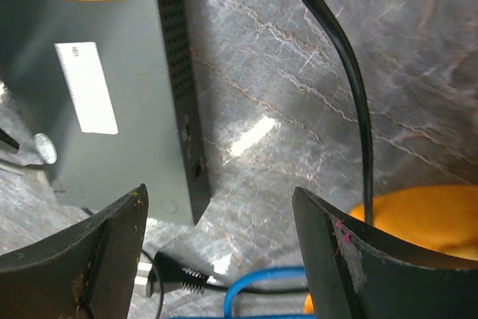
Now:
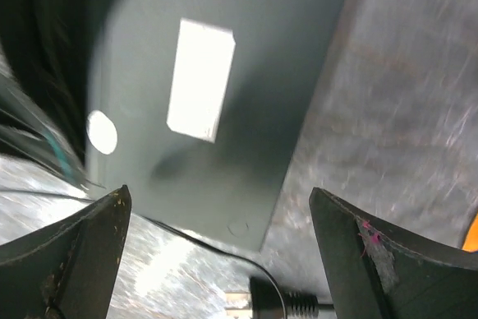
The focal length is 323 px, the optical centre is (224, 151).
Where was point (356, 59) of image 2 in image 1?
[235, 93]
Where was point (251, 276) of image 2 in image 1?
[158, 251]
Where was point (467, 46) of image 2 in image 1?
[325, 100]
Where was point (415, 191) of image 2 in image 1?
[283, 210]
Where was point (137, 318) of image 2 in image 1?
hidden
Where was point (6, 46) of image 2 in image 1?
out of view
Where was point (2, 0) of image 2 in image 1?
out of view
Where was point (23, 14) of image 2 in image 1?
out of view
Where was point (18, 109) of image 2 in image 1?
out of view
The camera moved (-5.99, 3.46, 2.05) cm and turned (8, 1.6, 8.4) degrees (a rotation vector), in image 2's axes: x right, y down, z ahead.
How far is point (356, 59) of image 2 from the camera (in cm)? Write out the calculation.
Same point in image 1: (235, 93)
Lens distortion: small
Without the rotation = (235, 93) rotated by (-8, -1.6, -8.4) degrees = (221, 138)
Disparity in x = 221 - 356 = -135 px
Pixels from centre = 221 - 224 = -3 px
Depth = (focal length · move right - pixels from centre · move ahead) / disparity = (323 · (-5.99) - (-3) · 2.05) / (-135) = (-1934.77 - (-6.15)) / (-135) = -1928.62 / (-135) = 14.3 cm
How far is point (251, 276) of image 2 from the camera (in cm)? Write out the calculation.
Same point in image 1: (158, 251)
Lens distortion: small
Without the rotation = (158, 251) rotated by (-8, -1.6, -8.4) degrees = (164, 314)
Disparity in x = 164 - 251 = -87 px
Pixels from centre = 164 - 224 = -60 px
Depth = (focal length · move right - pixels from centre · move ahead) / disparity = (323 · (-5.99) - (-60) · 2.05) / (-87) = (-1934.77 - (-123)) / (-87) = -1811.77 / (-87) = 20.8 cm
